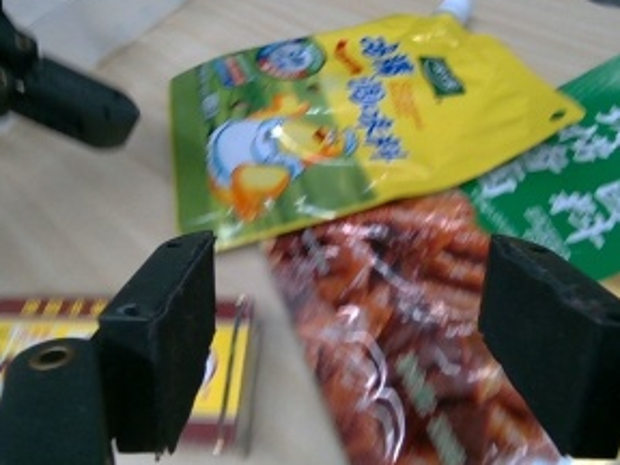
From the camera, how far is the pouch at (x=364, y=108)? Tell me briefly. Relative to the camera, the pouch at (x=364, y=108) sits at a depth of 25.2 cm.
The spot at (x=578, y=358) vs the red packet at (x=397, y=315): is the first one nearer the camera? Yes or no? Yes.
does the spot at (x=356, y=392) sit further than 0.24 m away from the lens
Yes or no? No.
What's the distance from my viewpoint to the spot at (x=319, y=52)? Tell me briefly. The camera sees the spot at (x=319, y=52) at a depth of 28.2 cm.
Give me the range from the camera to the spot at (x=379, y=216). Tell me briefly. Measured from the camera, the spot at (x=379, y=216) is 22.4 cm away.
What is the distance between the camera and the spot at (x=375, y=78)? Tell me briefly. From the lens, the spot at (x=375, y=78) is about 26.0 cm away.
